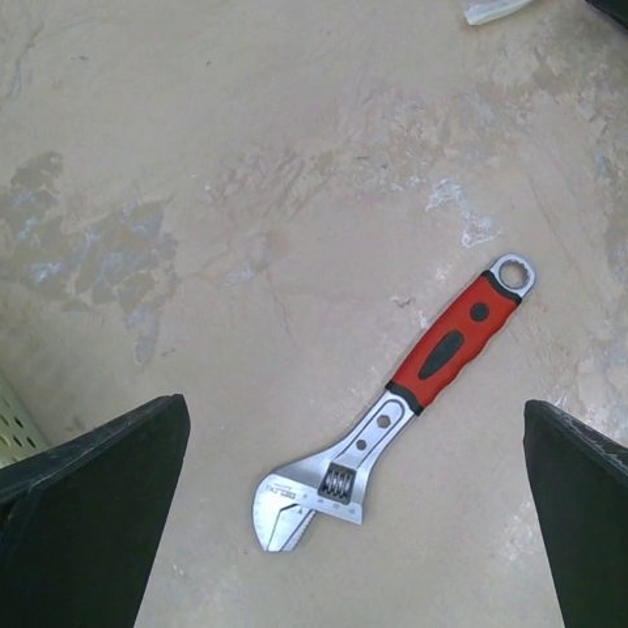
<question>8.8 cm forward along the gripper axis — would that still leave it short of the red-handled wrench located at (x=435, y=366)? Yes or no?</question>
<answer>yes</answer>
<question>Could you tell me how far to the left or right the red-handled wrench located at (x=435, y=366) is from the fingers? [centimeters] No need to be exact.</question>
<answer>Looks like 4 cm right.</answer>
